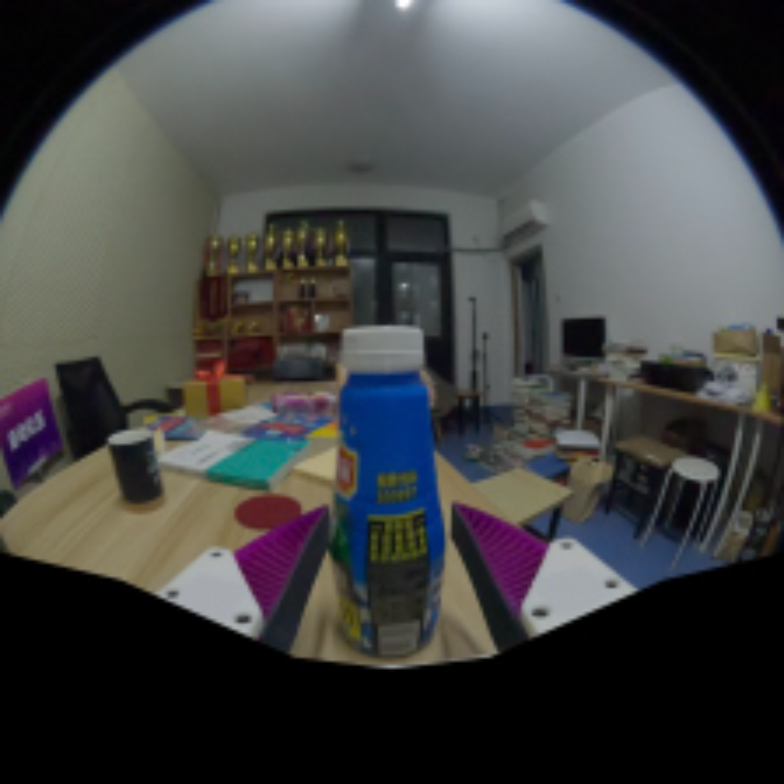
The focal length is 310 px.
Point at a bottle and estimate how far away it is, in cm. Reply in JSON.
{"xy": [386, 540], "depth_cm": 11.7}
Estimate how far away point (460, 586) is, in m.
0.222
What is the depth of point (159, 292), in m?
2.071
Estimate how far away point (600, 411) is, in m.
2.259
